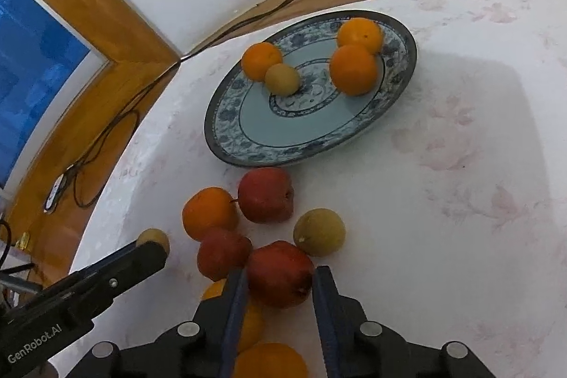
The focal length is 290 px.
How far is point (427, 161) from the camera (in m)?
0.140
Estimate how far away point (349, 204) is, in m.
0.153
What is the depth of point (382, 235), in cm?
13.5
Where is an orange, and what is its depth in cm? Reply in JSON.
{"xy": [267, 377], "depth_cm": 10.2}
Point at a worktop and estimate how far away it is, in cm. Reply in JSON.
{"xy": [492, 191], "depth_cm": 11.4}
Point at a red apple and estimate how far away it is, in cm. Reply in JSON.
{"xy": [280, 274], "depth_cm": 11.9}
